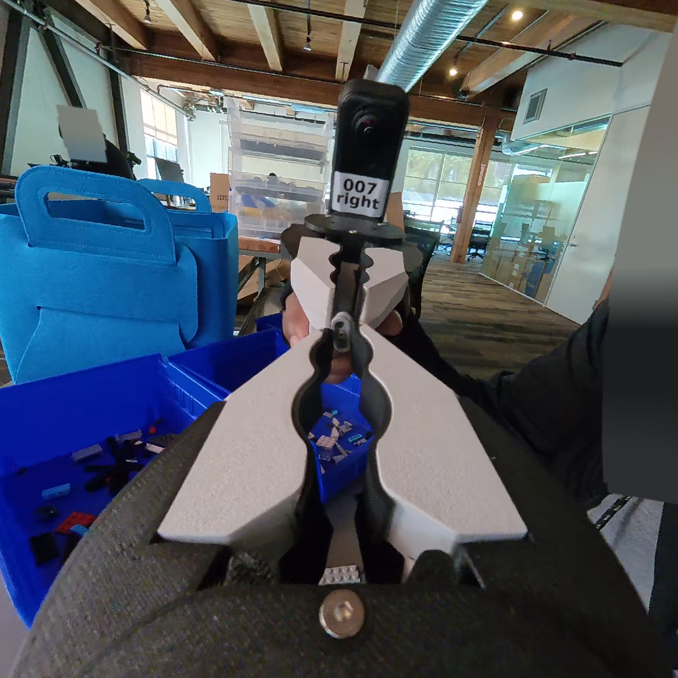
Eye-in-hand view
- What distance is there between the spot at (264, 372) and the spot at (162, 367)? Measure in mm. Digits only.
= 454
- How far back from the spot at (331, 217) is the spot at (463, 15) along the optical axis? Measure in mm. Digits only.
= 2730
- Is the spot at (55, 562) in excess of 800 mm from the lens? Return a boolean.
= False
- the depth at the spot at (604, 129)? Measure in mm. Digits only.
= 4699
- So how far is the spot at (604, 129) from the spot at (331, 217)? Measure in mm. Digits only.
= 6026
